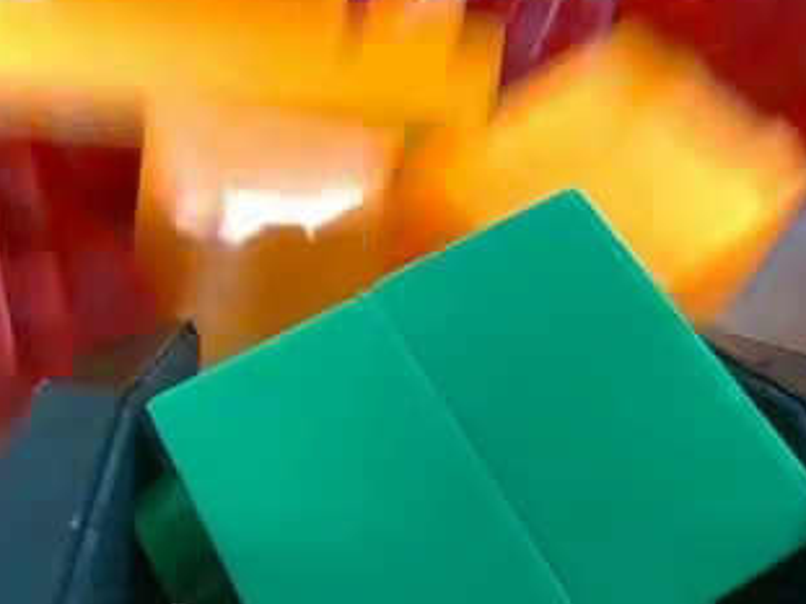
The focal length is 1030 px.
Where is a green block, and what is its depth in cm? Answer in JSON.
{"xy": [649, 475], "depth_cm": 7.2}
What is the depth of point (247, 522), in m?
0.072
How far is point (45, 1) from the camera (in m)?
0.118
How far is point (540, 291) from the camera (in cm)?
8.1
